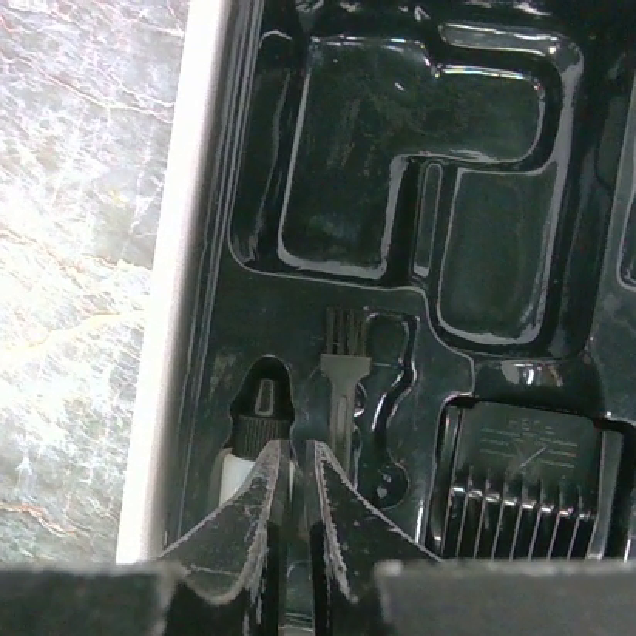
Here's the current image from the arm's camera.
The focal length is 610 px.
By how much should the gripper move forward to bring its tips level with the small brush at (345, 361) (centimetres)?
2.8
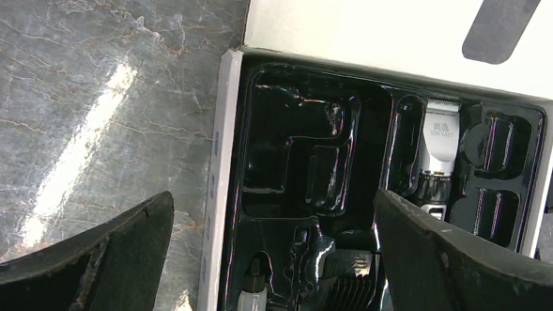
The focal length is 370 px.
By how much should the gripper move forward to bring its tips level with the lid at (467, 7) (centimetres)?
13.6
